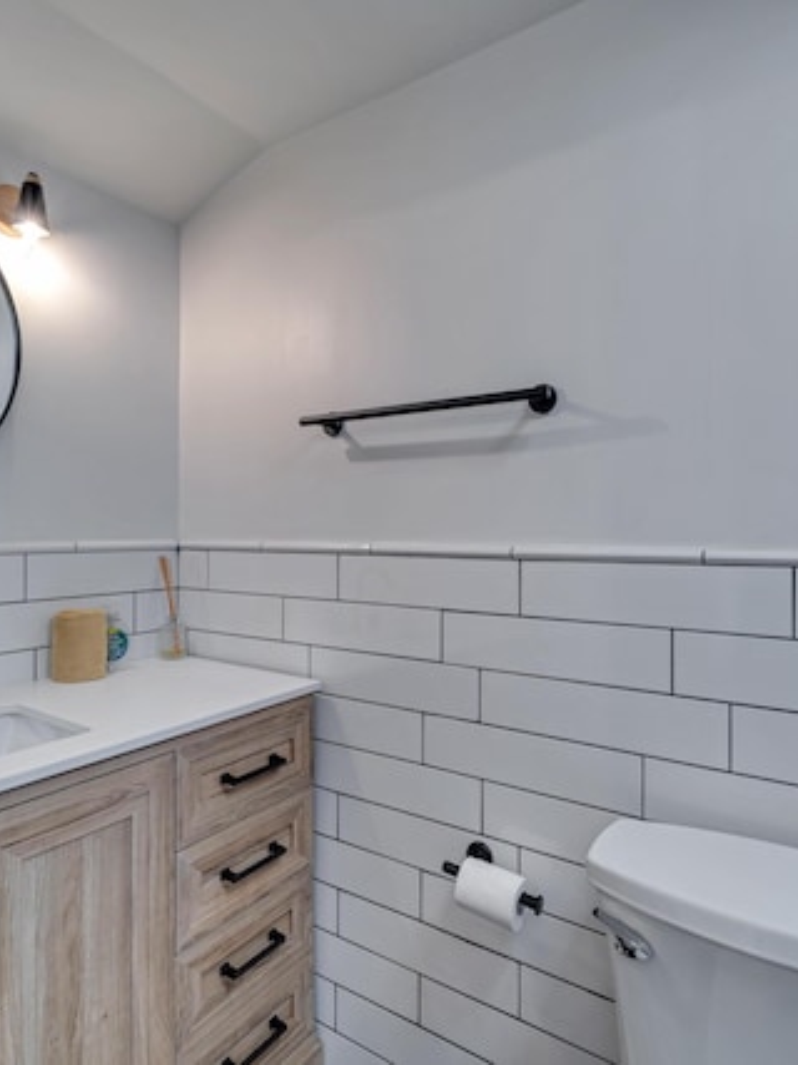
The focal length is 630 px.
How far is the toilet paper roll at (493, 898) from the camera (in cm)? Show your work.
Opposite edges: (453, 879), (521, 909)
Real size: about 12.8 cm
Size in the image = sqrt((521 - 453)^2 + (909 - 879)^2) = 74 px
Depth = focal length * real size / size in the image = 630 * 12.8 / 74 = 109.0 cm
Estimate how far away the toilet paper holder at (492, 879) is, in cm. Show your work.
Opposite edges: (466, 846), (540, 914)
Real size: about 19.0 cm
Size in the image = sqrt((540 - 466)^2 + (914 - 846)^2) = 100 px
Depth = focal length * real size / size in the image = 630 * 19.0 / 100 = 119.7 cm
